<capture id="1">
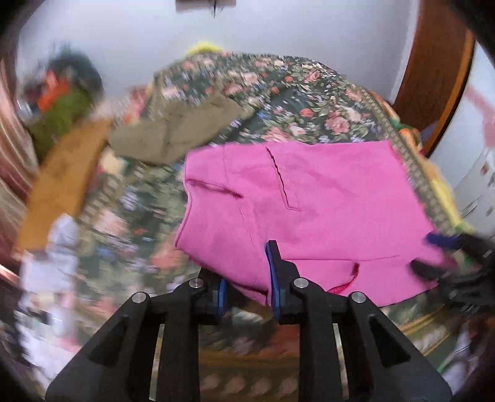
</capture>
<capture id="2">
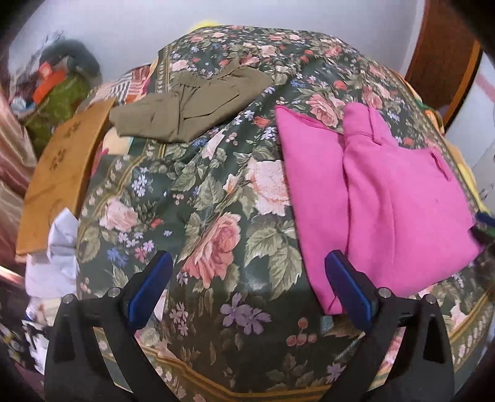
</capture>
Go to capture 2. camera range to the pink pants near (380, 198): 10.6 cm
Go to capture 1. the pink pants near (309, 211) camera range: 17.0 cm
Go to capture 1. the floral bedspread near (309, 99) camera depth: 37.0 cm
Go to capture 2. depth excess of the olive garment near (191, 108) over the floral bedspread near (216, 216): 19.3 cm
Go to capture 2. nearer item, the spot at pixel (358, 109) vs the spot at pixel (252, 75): the spot at pixel (358, 109)
